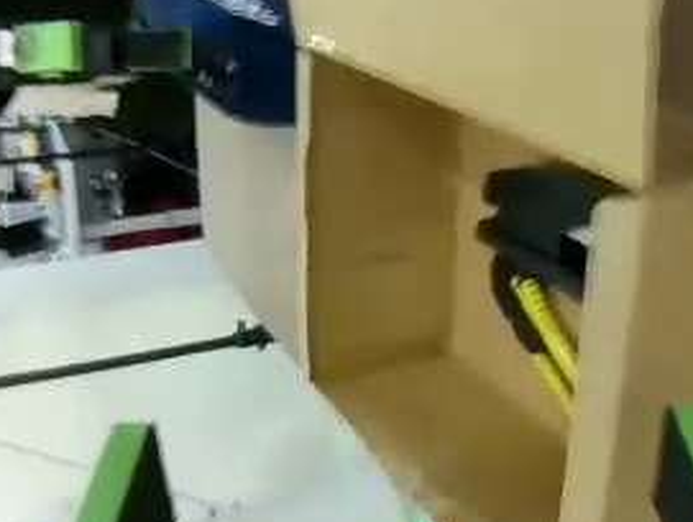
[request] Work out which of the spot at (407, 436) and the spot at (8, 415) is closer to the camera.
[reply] The spot at (407, 436)
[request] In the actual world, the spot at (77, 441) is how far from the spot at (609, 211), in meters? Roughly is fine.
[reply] 1.00 m
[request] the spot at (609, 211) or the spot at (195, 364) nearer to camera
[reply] The spot at (609, 211)
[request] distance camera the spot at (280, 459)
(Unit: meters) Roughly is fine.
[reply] 1.24 m
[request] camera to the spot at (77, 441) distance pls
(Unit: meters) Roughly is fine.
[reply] 1.12 m
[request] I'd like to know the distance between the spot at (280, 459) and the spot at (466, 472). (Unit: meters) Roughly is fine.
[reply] 0.86 m
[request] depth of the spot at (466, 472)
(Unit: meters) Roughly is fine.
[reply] 0.42 m
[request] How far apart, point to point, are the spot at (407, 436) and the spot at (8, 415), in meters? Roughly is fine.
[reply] 0.80 m
